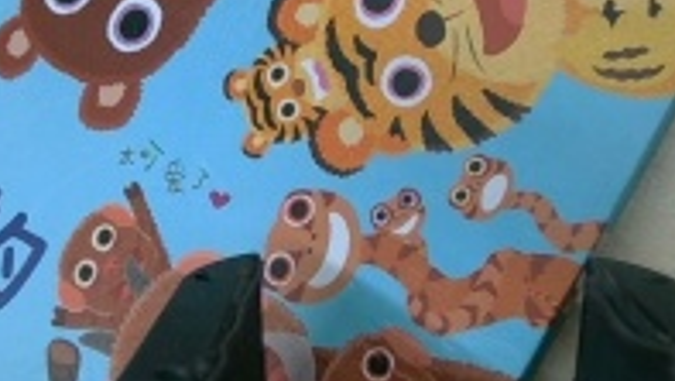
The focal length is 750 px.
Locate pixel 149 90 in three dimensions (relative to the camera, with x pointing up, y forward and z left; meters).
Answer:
(0.019, 0.147, 0.036)

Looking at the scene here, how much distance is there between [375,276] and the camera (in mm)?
119

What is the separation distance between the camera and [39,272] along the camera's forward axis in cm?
14.4

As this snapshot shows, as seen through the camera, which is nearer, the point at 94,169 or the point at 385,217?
the point at 385,217

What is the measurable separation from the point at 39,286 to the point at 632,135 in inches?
4.33

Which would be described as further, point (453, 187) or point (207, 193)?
point (207, 193)

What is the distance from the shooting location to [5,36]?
164 millimetres

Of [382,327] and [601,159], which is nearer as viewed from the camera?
[601,159]

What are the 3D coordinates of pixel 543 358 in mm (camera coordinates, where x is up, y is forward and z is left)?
(-26, 111, -31)

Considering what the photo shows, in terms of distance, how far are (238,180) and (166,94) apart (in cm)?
2.5

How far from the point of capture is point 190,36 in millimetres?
147

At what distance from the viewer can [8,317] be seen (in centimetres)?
14.4

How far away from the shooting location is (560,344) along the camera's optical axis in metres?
0.104

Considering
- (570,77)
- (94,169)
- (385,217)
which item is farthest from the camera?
(94,169)

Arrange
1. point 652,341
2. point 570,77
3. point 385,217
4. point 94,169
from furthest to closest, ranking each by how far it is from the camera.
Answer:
point 94,169 → point 385,217 → point 570,77 → point 652,341

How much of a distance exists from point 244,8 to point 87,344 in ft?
0.223

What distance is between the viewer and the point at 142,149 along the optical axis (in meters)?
0.143

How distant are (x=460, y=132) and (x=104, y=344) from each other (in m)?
0.070

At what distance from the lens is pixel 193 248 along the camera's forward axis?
0.431 feet

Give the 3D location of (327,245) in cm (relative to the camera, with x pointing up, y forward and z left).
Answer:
(-0.9, 12.4, 0.2)

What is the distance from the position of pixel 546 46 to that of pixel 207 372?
2.43 inches

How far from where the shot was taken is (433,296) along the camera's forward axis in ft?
0.377
